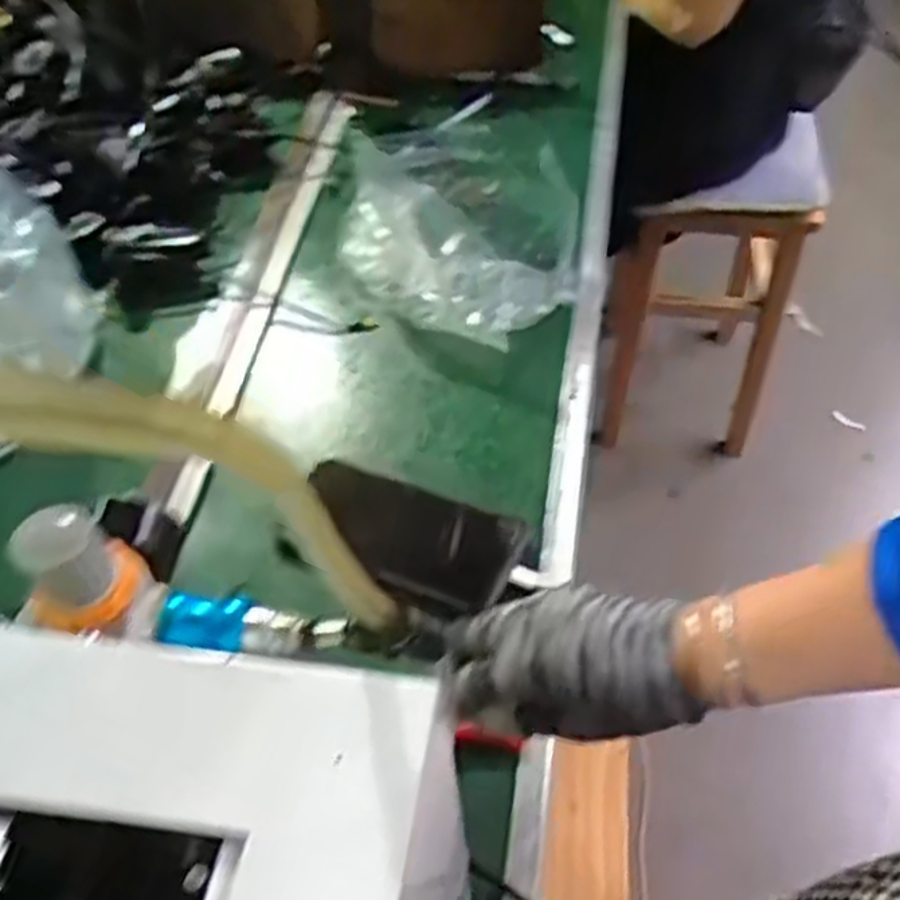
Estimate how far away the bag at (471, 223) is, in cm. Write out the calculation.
Edge pixels: (484, 95), (484, 345)
Real size ≈ 21.0 cm
Size in the image = 345 - 95 = 250 px
Focal length ≈ 940 px
Distance from the camera = focal length × real size / size in the image = 940 × 21.0 / 250 = 79.0 cm
